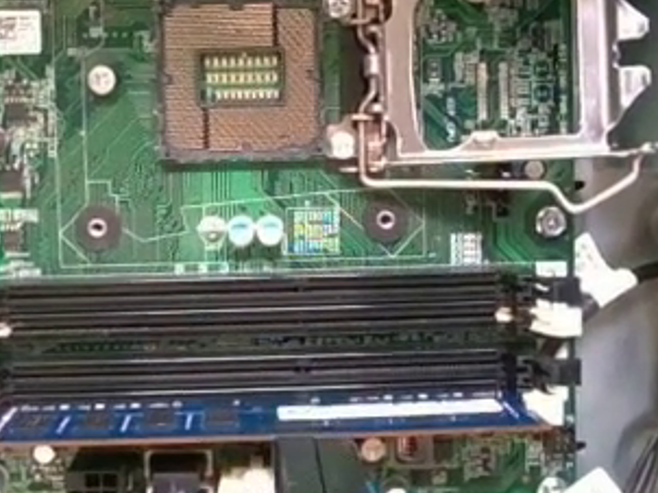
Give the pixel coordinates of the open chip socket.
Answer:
(240, 77)

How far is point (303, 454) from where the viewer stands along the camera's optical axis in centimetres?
15.8

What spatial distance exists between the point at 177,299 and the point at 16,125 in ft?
0.203

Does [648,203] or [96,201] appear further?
[648,203]

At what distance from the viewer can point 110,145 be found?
21.9cm

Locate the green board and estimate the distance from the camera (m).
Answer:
(101, 125), 0.218 m

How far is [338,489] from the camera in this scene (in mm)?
141

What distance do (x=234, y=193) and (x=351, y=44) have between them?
0.049 metres

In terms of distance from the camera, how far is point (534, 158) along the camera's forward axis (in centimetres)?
20.7

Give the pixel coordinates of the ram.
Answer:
(253, 413)

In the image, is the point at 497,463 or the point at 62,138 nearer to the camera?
the point at 62,138

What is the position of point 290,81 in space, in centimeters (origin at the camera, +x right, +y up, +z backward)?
(-1.0, 4.3, -22.1)

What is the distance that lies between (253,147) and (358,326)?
0.175ft

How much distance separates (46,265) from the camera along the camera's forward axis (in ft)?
0.723

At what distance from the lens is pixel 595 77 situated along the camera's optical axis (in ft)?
0.678

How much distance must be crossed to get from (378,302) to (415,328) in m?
0.012

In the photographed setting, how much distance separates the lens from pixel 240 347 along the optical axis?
0.223 m

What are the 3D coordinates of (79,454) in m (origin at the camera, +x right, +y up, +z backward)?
(-0.066, -0.055, -0.225)

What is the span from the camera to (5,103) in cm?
21.5

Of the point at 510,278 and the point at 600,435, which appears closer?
the point at 510,278
